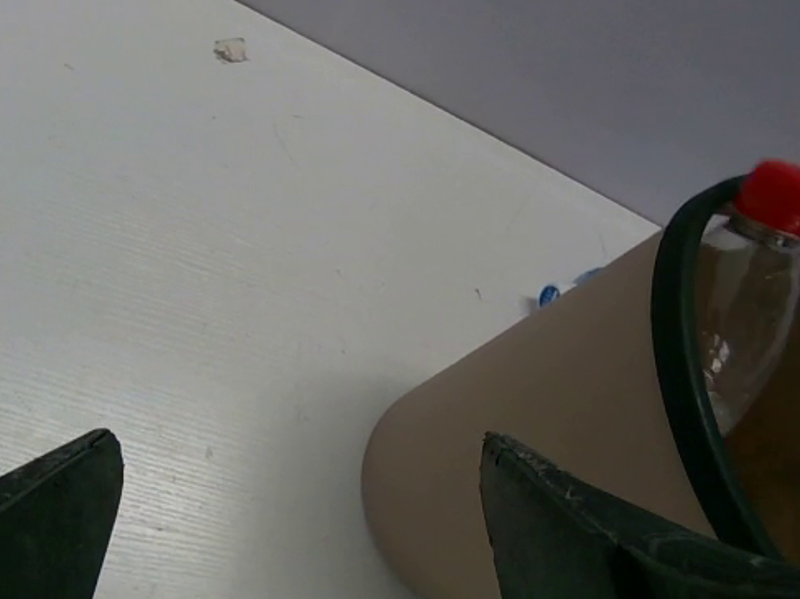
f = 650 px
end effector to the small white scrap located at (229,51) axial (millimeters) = 409
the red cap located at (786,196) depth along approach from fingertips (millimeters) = 109
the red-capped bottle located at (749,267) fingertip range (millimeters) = 214
